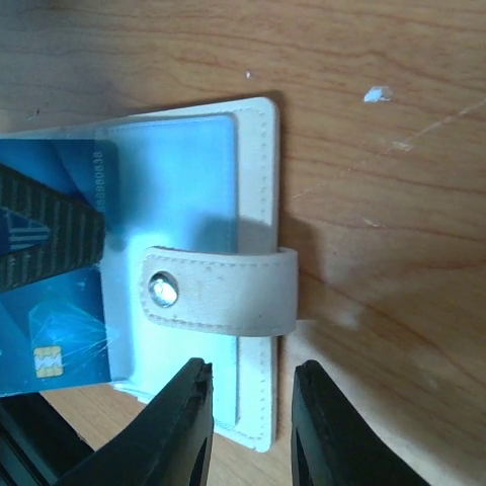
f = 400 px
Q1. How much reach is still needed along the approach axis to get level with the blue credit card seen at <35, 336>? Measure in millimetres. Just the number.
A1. 28

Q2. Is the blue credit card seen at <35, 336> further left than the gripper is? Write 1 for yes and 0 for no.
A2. 1

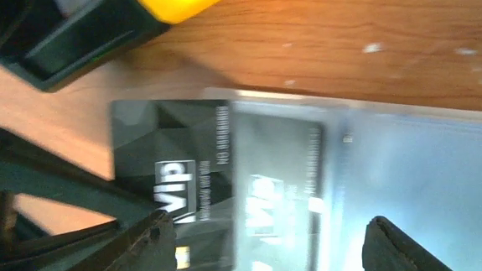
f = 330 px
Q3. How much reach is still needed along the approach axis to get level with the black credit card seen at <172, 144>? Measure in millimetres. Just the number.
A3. 55

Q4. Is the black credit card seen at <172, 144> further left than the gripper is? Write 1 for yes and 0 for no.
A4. 1

